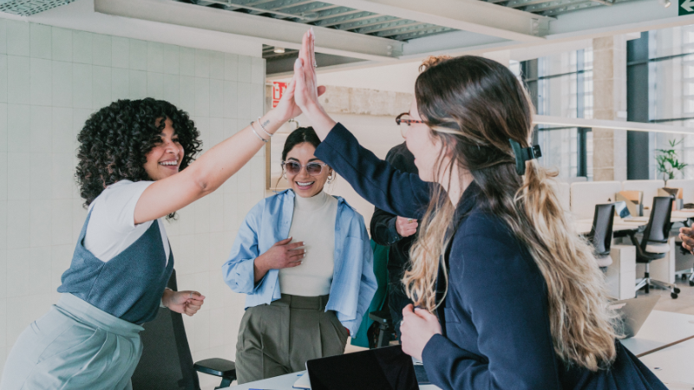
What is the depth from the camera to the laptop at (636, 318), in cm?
235.2
